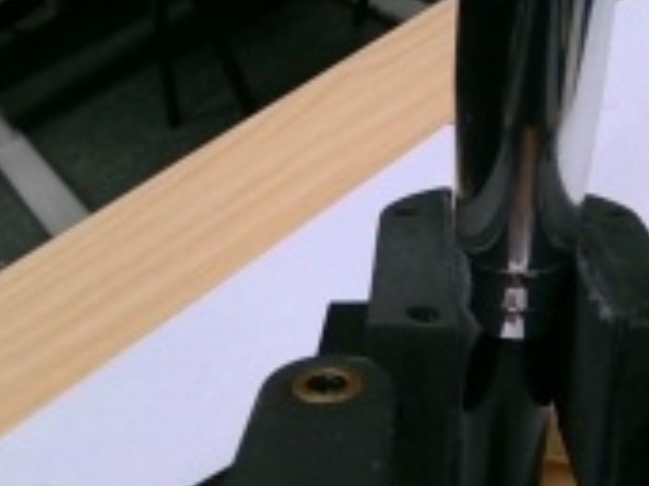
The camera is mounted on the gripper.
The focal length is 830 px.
Which has the lower depth value, the spot at pixel 13,210 or the brush @ 537,93? The brush @ 537,93 sits closer.
Say the depth of the spot at pixel 20,355. I'd estimate 31.3 centimeters.
Let me check the distance from the spot at pixel 218,112 to the brush @ 537,93. The distance is about 150.3 centimeters.
Camera-to-spot at pixel 51,47 range? I'd estimate 186.7 centimeters.
The spot at pixel 100,468 from the spot at pixel 13,210, distance? About 132.6 centimeters apart.
If I'm looking through this camera, how far away is the spot at pixel 100,468? Its depth is about 24.7 centimeters.
